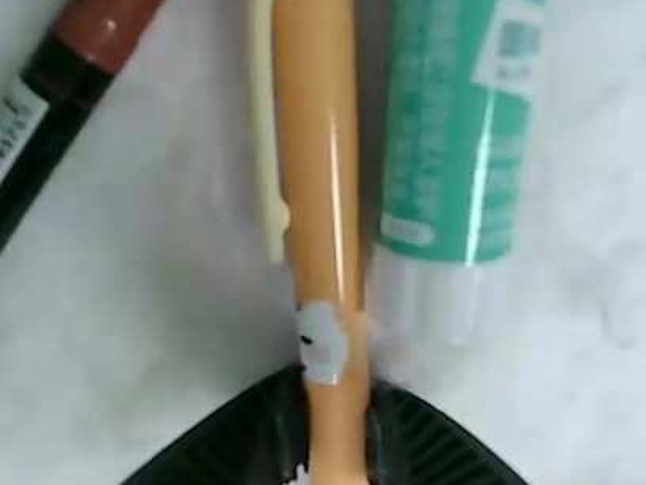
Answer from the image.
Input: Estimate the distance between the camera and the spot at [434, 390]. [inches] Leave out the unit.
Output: 5.0
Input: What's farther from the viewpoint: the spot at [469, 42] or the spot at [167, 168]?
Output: spot at [167, 168]
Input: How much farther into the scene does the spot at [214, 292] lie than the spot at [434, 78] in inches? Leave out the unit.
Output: 1.0
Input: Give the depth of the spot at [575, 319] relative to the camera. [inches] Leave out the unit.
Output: 4.9
